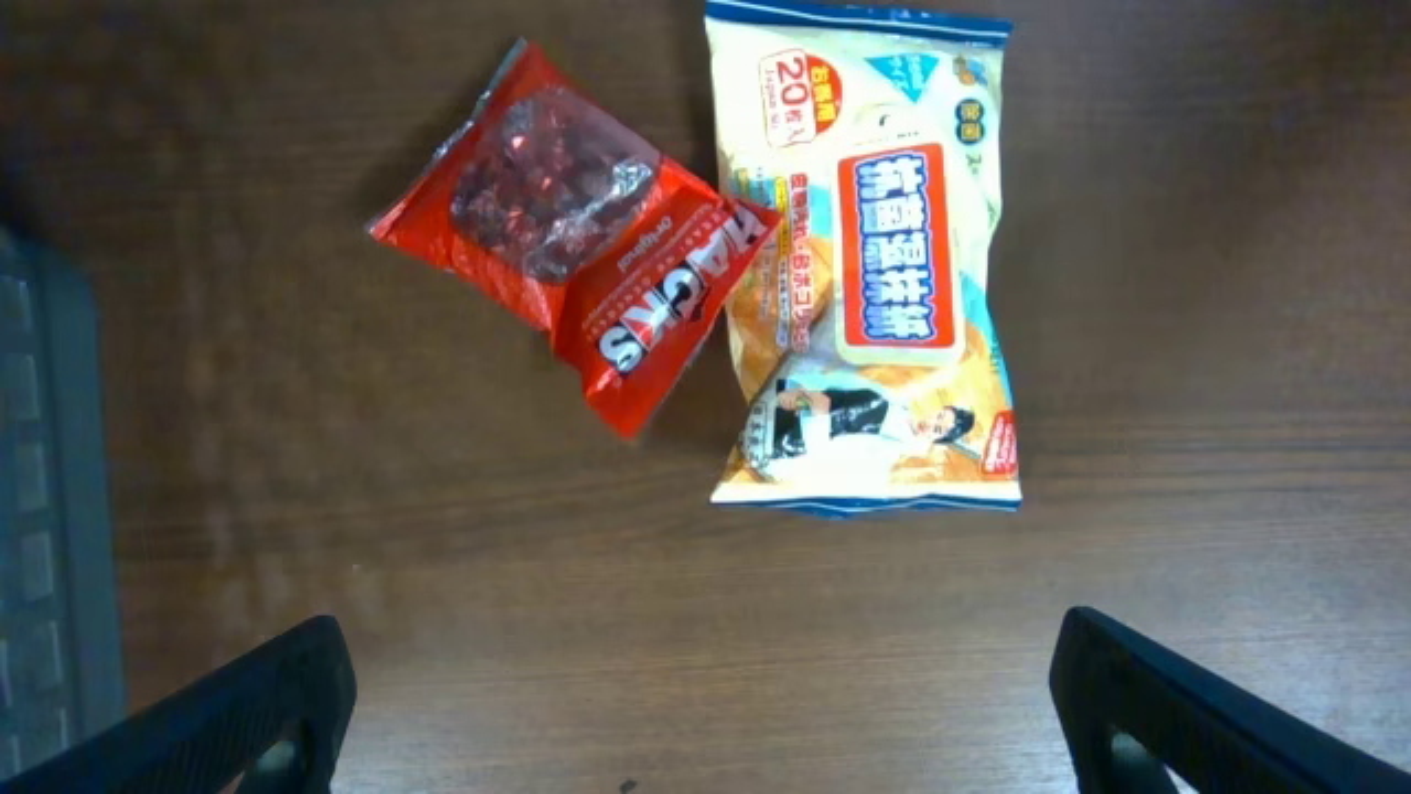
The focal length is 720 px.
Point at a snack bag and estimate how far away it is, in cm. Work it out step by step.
Pixel: (552, 208)
Endpoints: (458, 132), (708, 332)
Size in the image = √((708 - 458)² + (332 - 132)²) = 320 px
Actual size ≈ 13.7 cm
Distance from the camera = focal length × actual size / size in the image = 720 × 13.7 / 320 = 30.8 cm
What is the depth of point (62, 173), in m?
0.34
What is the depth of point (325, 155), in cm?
33.7
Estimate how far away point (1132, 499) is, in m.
0.33
